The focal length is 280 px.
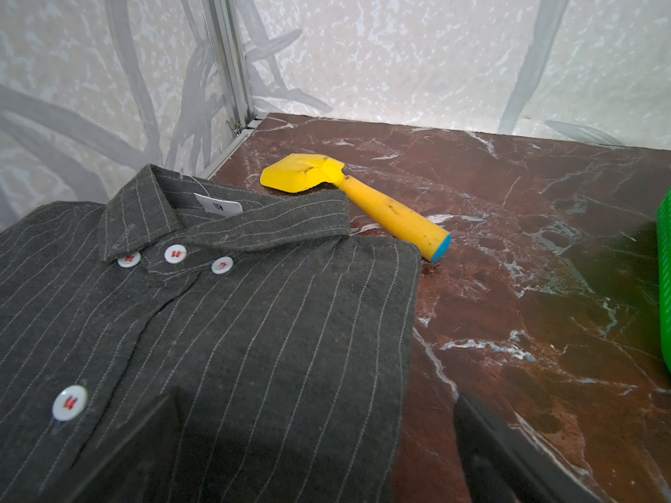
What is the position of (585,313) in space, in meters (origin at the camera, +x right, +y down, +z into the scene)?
(0.170, 0.039, 0.206)

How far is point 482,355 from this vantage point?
184 mm

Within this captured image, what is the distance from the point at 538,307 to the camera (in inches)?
8.22

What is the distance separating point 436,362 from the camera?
181 mm

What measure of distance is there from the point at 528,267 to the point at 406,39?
296 millimetres

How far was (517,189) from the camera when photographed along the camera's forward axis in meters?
0.297

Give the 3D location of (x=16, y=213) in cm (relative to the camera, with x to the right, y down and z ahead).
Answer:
(-25.8, -2.8, 20.9)

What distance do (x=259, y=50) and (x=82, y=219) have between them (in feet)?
1.132

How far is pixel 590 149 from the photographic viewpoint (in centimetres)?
34.8

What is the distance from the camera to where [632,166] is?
0.323 meters

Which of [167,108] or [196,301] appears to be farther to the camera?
[167,108]

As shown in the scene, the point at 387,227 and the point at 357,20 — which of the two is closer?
the point at 387,227

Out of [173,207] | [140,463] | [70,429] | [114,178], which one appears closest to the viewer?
[140,463]

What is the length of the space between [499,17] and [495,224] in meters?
0.236

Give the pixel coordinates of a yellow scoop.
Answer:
(348, 191)

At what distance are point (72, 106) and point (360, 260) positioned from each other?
0.951ft

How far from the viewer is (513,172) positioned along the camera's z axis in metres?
0.316

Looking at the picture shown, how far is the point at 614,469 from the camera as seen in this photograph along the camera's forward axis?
0.148m
